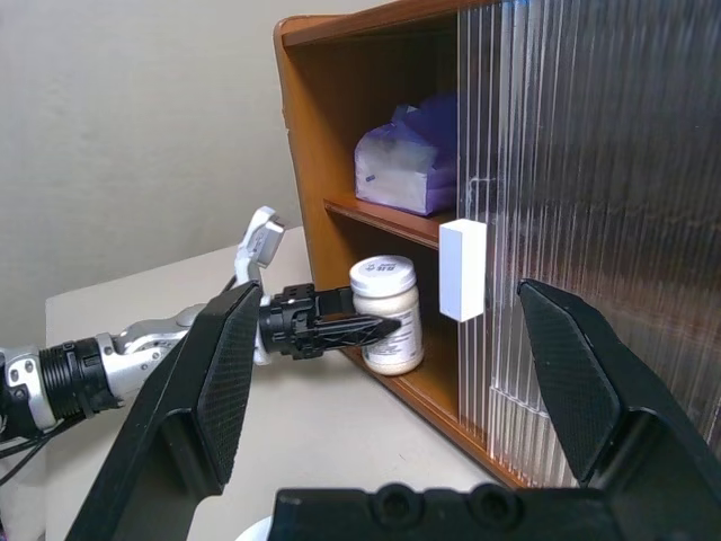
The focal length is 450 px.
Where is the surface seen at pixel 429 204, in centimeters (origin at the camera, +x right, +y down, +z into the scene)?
(5.8, -5.0, 34.5)

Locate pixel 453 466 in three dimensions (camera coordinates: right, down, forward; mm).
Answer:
(74, 148, 332)

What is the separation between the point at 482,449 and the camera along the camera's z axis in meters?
0.312

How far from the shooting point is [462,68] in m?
0.224

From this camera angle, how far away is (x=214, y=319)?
86 millimetres

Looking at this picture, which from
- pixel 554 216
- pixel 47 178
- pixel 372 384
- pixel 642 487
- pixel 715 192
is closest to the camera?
pixel 642 487

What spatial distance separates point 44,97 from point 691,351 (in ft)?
3.612

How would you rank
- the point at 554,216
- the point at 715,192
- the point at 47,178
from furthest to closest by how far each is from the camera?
1. the point at 47,178
2. the point at 554,216
3. the point at 715,192

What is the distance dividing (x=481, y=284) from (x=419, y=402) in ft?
0.500

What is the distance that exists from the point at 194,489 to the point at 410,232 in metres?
0.268

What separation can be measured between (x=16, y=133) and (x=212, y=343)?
1.074 m

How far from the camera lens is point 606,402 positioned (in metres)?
0.071

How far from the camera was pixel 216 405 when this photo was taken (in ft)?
0.248

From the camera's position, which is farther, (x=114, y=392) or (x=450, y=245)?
(x=114, y=392)

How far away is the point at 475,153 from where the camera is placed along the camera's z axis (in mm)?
235

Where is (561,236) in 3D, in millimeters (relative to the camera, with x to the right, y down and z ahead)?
(98, -16, 209)

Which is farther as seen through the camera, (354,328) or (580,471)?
(354,328)

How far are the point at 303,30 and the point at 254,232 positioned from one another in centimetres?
16.0

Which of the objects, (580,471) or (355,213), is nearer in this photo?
(580,471)

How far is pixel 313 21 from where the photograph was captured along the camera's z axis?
34.3cm

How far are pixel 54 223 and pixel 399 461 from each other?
3.138 feet

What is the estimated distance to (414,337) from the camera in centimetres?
38.5

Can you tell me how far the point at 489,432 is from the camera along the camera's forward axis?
0.298m
